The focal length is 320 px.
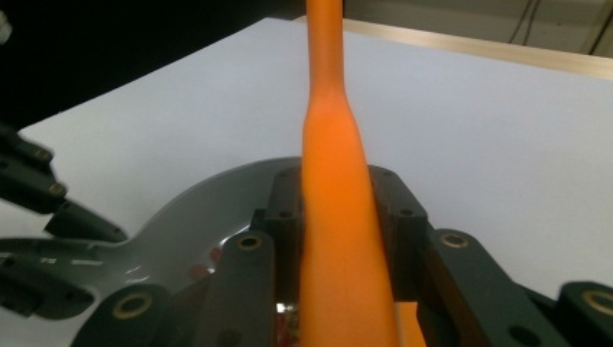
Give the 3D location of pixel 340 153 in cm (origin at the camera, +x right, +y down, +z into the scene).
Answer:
(1.2, -0.6, 10.8)

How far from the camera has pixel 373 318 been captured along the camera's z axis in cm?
6.8

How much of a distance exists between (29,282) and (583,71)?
1.590ft

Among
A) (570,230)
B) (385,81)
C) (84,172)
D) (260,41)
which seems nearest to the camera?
(570,230)

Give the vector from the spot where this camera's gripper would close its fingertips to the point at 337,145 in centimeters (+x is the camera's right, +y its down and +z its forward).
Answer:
(0.2, -1.6, 0.0)

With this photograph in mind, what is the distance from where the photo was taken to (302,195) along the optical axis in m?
0.095

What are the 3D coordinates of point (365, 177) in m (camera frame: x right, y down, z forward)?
(0.019, 0.001, 0.099)

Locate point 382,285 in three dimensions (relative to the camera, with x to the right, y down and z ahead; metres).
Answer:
(0.018, 0.027, 0.074)

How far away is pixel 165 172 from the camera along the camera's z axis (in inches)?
10.14

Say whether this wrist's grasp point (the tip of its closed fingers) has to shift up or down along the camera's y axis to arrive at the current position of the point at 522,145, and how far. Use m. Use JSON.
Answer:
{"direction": "up", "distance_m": 0.027}

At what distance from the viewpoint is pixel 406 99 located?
298 mm

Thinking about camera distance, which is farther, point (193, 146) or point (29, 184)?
point (193, 146)

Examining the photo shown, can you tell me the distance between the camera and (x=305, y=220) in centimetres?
8.8

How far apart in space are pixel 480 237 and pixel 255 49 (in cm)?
36.3

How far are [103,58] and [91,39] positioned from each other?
0.142 ft

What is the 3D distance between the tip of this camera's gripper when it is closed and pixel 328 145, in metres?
0.016

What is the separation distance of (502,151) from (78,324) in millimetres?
294

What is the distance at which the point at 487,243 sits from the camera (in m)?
0.179

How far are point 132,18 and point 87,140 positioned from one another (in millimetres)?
558

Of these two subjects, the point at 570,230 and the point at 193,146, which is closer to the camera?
the point at 570,230

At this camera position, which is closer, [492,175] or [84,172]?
[492,175]

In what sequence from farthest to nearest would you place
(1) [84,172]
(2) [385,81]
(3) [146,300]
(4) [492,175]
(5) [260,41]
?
(5) [260,41] > (2) [385,81] > (1) [84,172] > (4) [492,175] > (3) [146,300]

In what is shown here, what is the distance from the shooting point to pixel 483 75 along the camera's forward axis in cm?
31.2

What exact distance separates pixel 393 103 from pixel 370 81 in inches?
1.86

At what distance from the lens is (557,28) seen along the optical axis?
43.76 inches

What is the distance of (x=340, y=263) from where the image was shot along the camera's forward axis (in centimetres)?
7.7

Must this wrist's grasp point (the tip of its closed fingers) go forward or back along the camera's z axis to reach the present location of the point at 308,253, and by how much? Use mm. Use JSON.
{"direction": "back", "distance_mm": 31}
